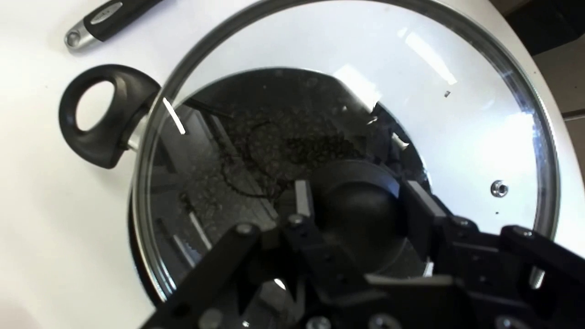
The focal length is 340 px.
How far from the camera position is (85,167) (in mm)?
364

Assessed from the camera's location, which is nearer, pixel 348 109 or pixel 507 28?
pixel 348 109

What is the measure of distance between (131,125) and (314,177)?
7.41 inches

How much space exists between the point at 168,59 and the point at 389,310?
0.363m

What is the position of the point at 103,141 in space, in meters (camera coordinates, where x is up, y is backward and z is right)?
(0.020, -0.283, -0.159)

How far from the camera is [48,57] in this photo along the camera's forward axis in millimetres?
363

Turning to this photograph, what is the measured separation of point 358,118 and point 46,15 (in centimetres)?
36.4

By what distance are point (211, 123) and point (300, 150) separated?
0.062 metres

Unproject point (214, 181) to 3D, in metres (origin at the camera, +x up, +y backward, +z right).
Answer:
(-0.011, -0.224, -0.052)

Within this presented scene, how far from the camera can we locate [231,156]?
22.4 cm

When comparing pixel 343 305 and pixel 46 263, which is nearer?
pixel 343 305

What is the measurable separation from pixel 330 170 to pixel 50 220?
0.344 meters

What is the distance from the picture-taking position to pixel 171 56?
0.368 meters

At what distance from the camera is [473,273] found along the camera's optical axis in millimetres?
93

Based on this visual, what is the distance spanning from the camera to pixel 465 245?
0.349 ft

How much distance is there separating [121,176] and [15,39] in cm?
18.6

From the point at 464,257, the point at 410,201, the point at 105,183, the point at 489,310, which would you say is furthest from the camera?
the point at 105,183

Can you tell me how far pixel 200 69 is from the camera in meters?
0.223

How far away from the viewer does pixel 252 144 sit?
0.224 meters

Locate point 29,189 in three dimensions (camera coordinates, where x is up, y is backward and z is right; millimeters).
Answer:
(-27, -363, -284)

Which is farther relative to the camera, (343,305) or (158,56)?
(158,56)

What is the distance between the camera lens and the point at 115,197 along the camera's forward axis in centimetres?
36.6

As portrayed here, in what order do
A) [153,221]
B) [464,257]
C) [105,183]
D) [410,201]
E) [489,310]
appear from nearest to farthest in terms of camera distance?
1. [489,310]
2. [464,257]
3. [410,201]
4. [153,221]
5. [105,183]
